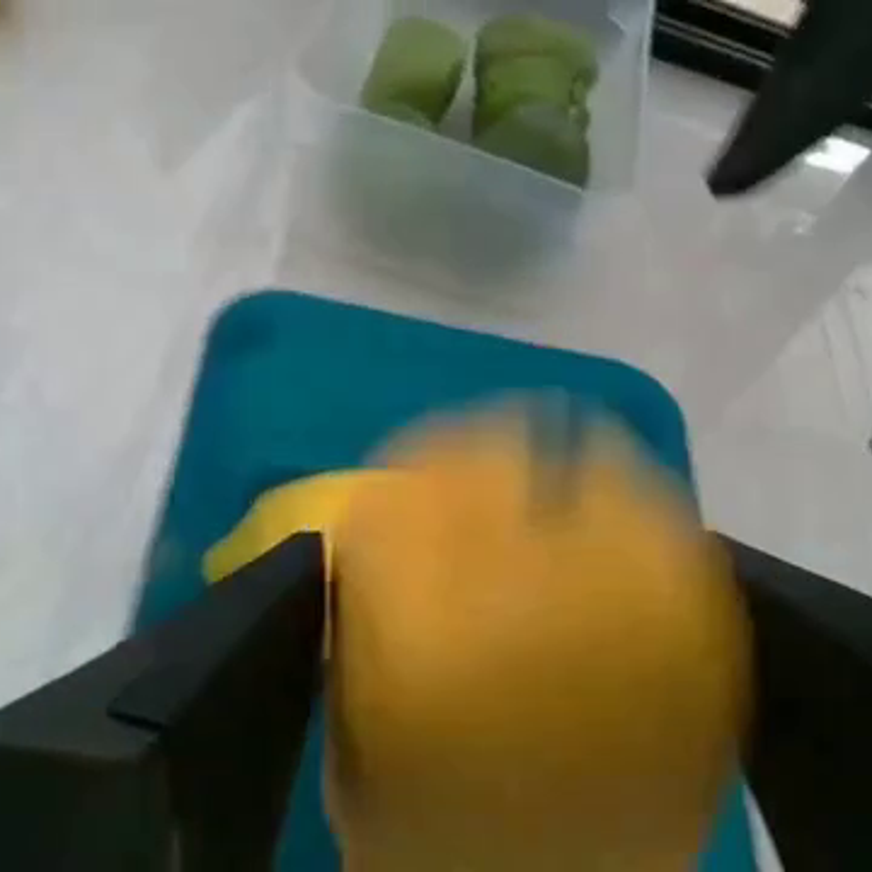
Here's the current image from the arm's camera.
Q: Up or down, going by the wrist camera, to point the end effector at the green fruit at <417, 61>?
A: up
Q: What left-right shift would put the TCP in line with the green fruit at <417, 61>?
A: left 0.018 m
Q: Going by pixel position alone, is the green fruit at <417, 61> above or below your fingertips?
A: above
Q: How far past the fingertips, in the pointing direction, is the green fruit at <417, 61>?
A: 0.298 m
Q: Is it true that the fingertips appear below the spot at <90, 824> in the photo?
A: no
